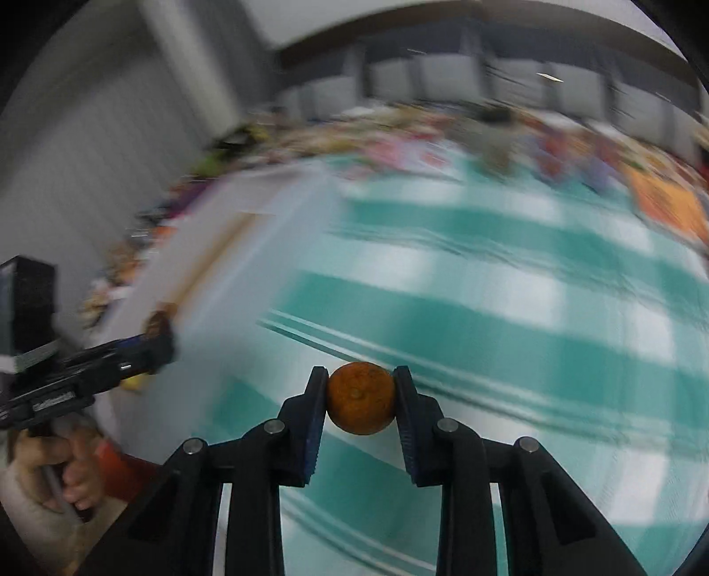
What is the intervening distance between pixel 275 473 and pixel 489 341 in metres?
0.236

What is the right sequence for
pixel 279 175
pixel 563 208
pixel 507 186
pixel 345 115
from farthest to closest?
1. pixel 345 115
2. pixel 279 175
3. pixel 507 186
4. pixel 563 208

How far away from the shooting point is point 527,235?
30.1 centimetres

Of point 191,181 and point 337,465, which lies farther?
point 191,181

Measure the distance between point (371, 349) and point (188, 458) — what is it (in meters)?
0.232

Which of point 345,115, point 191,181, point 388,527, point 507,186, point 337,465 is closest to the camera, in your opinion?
point 388,527

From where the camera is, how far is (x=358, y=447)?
0.225 metres

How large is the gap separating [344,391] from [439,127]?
37.82 inches

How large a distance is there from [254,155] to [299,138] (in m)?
0.301

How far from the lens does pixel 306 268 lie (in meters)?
0.394

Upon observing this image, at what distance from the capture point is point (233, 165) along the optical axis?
1.291 meters

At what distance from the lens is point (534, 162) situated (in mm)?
387

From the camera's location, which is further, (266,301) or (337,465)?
(266,301)

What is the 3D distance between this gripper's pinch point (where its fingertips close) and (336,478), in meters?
0.149

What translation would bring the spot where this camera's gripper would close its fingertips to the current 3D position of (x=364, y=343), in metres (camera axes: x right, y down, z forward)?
(0.006, 0.005, 0.161)

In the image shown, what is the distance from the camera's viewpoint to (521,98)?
726mm

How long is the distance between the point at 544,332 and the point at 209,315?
365mm

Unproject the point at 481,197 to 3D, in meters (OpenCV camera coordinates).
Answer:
(0.193, -0.166, 0.370)

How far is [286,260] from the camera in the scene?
0.363 m

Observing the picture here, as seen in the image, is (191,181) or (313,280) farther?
(191,181)

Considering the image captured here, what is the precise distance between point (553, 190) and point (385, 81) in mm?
1096

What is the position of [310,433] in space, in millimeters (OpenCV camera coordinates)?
(-15, 42, 81)

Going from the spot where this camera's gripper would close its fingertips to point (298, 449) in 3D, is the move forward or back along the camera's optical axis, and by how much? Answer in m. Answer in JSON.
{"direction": "back", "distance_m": 0.056}

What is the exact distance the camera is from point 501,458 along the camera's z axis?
0.067m

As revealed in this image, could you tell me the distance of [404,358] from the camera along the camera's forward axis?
265mm

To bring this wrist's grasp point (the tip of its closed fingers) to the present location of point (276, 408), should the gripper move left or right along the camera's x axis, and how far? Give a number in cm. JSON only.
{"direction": "left", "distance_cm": 9.0}

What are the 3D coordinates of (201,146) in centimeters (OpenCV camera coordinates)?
(-171.6, -174.4, 226.9)
